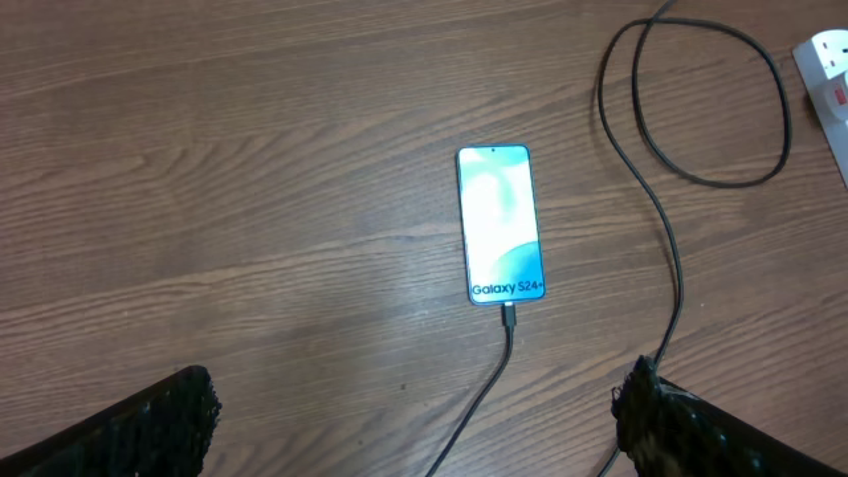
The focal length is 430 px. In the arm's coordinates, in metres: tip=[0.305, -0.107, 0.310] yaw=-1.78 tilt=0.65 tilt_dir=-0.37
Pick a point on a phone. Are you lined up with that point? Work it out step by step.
Phone: pixel (500, 224)
Where the gripper would land if it went straight down: (383, 335)
Error right in the picture ≈ 0.111 m
Error up in the picture ≈ 0.107 m
Picture right, in the arm's axes = (cos(yaw), sin(yaw)) = (cos(-1.78), sin(-1.78)) = (-0.208, -0.978)
Picture up, in the arm's axes = (-sin(yaw), cos(yaw)) = (0.978, -0.208)
Move = error right * picture right + error up * picture up = 0.111 * (-0.208, -0.978) + 0.107 * (0.978, -0.208) = (0.082, -0.131) m
Target = tip + move = (0.305, -0.107) + (0.082, -0.131) = (0.387, -0.238) m
Length of the move = sqrt(0.082^2 + (-0.131)^2) = 0.155 m
Lined up (within 0.02 m)? 0.155 >= 0.02, so no
